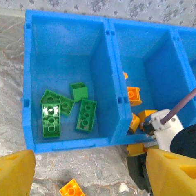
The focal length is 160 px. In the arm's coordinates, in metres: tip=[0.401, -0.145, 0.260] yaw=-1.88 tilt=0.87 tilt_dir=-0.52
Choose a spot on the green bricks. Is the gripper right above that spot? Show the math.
Green bricks: pixel (51, 118)
Going straight down, the gripper lands at: (59, 163)
Offset right in the picture ≈ -0.024 m
Offset up in the picture ≈ 0.077 m
Picture right, in the arm's axes = (cos(yaw), sin(yaw)) = (cos(-1.88), sin(-1.88)) = (-0.304, -0.953)
Picture up, in the arm's axes = (-sin(yaw), cos(yaw)) = (0.953, -0.304)
Move = offset right × picture right + offset up × picture up = -0.024 × (-0.304, -0.953) + 0.077 × (0.953, -0.304) = (0.081, -0.001) m
New position = tip + move = (0.401, -0.145) + (0.081, -0.001) = (0.482, -0.146) m
Distance to move = √(0.081² + (-0.001)²) = 0.081 m
Lined up (within 0.02 m)? 0.081 ≥ 0.02, so no
